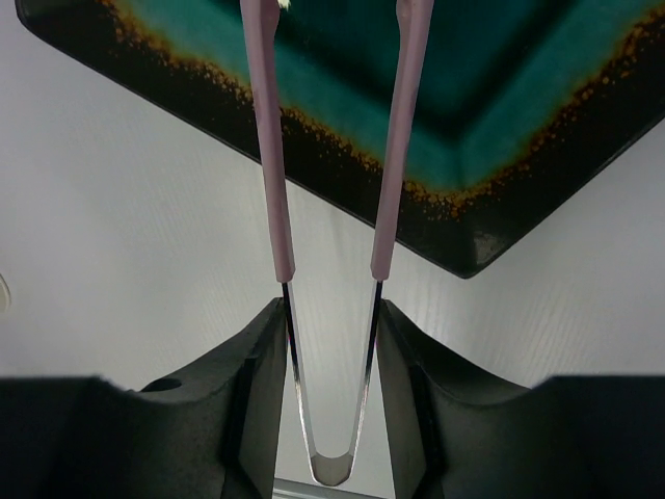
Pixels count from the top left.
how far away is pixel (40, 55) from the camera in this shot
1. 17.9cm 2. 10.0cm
1.
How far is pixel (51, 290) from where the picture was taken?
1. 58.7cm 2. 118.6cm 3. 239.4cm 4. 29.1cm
4.
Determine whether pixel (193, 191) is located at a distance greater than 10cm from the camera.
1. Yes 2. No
1.
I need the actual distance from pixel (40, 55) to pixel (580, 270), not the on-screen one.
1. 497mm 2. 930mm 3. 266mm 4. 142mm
3.
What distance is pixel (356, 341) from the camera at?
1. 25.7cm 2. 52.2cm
1.
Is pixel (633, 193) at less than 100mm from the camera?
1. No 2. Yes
1.
